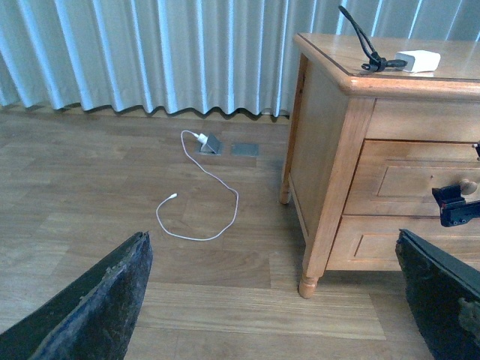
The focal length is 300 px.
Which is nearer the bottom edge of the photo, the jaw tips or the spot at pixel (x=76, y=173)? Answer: The jaw tips.
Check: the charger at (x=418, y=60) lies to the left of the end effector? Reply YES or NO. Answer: NO.
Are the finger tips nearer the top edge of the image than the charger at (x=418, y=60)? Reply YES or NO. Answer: NO.
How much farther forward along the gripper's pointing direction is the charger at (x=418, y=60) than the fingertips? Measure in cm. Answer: 36.2 cm.
